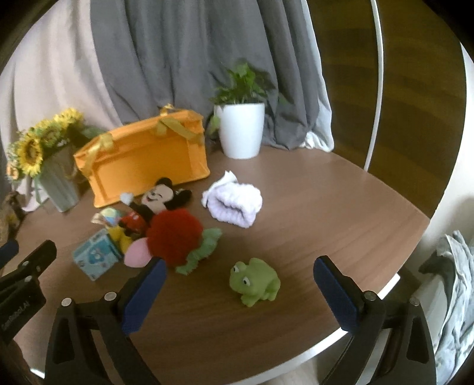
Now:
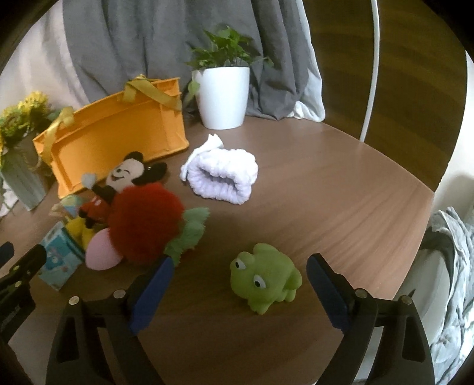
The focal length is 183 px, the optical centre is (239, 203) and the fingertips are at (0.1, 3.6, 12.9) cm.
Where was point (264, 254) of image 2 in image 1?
[254, 265]
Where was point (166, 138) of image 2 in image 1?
[191, 167]
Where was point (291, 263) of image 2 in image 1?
[275, 273]
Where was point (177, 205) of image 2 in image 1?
[198, 226]
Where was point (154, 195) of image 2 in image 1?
[181, 219]
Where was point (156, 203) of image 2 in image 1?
[184, 224]
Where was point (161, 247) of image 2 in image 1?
[185, 255]
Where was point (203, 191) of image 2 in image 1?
[218, 216]
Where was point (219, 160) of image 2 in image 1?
[231, 194]
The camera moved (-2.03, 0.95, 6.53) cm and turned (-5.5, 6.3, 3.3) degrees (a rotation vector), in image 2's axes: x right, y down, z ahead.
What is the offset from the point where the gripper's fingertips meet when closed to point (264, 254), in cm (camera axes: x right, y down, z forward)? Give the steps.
In image 1: (254, 265)
Lens distortion: small
With the camera's turn undone = (254, 265) rotated by (5.5, -6.3, -3.3) degrees = (237, 245)
Parallax in x = 237 - 264 = -27 px
Pixels from centre = 237 - 239 = -2 px
Depth = (focal length * move right - pixels from centre * move ahead) / parallax = (183 * (-2.03) - (-2) * 6.53) / (-27) = (-371.49 - (-13.06)) / (-27) = -358.43 / (-27) = 13.3 cm
Right of the camera = (x - centre x) * depth / focal length = (264 - 239) * 13.3 / 183 = 1.8 cm
Down from the camera = (y - centre y) * depth / focal length = (254 - 203) * 13.3 / 183 = 3.7 cm
From the fingertips = (right, down, depth) - fingertips = (1.8, 3.7, 13.3) - (0.1, 3.6, 12.9) = (1.7, 0.1, 0.4) cm
If I closed now, would that point be between the fingertips? yes
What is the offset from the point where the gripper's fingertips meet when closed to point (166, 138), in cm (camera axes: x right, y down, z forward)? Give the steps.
In image 1: (191, 167)
Lens distortion: too large to triangulate
Depth ~ 29.2 cm
Right of the camera ~ -13.0 cm
Down from the camera ~ -11.7 cm
From the fingertips = (right, down, depth) - fingertips = (-13.0, -11.7, 29.2) - (0.1, 3.6, 12.9) = (-13.1, -15.3, 16.3) cm
If I closed now, would that point be between the fingertips? no
